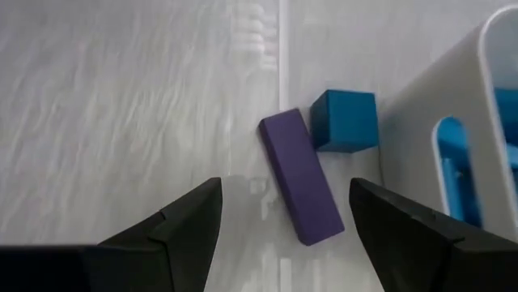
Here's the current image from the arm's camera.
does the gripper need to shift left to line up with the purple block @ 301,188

No

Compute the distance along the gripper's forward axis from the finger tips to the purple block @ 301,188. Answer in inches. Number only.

1.4

